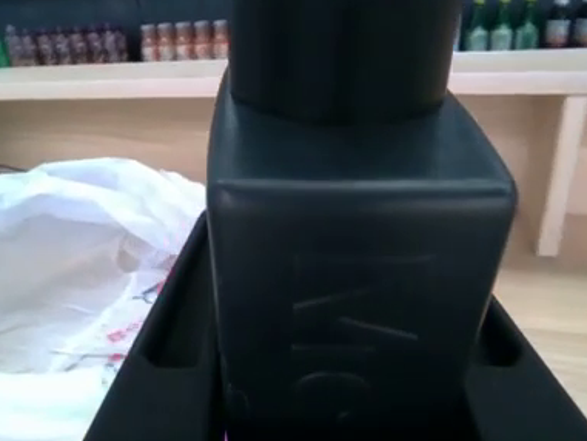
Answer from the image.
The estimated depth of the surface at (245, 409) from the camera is 7.1 centimeters.
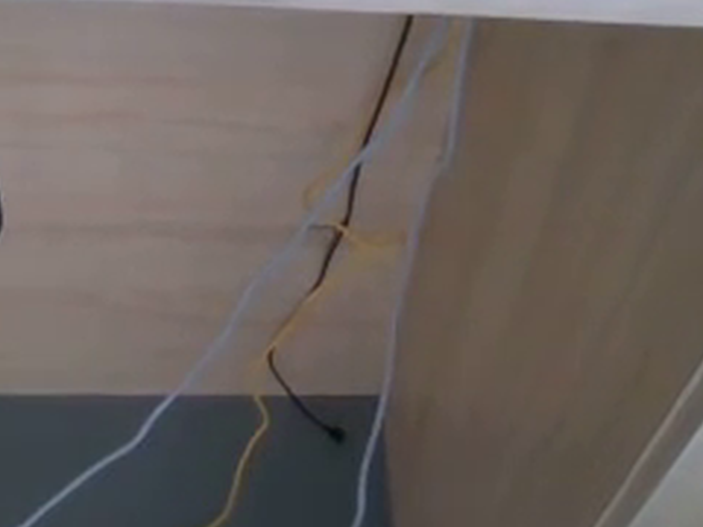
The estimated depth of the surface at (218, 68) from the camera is 85.3 centimeters.
